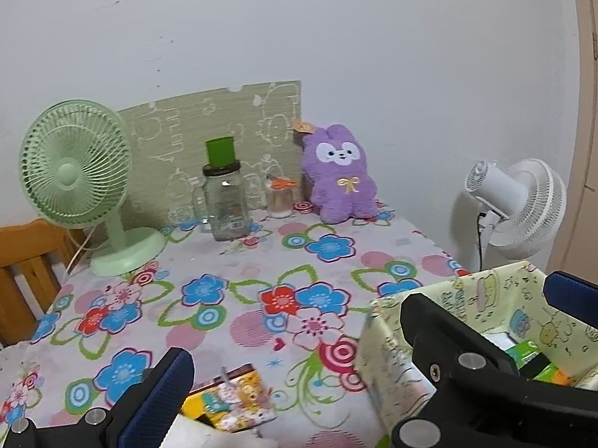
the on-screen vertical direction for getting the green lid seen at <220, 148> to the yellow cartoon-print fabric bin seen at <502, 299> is down
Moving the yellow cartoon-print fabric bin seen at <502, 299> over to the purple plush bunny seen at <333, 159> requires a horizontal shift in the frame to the left.
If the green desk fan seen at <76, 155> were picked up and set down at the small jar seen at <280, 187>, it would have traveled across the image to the right.
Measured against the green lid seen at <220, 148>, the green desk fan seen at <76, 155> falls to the left in the image.
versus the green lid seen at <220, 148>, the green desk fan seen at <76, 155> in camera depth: closer
